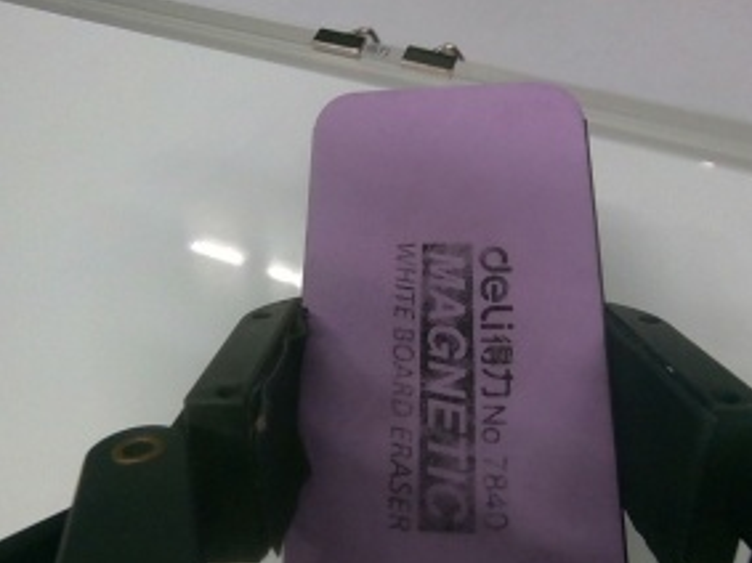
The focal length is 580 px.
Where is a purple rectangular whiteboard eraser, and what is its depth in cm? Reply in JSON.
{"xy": [455, 535], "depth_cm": 7.9}
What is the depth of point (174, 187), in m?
0.187
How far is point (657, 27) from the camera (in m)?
0.207
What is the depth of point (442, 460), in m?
0.081
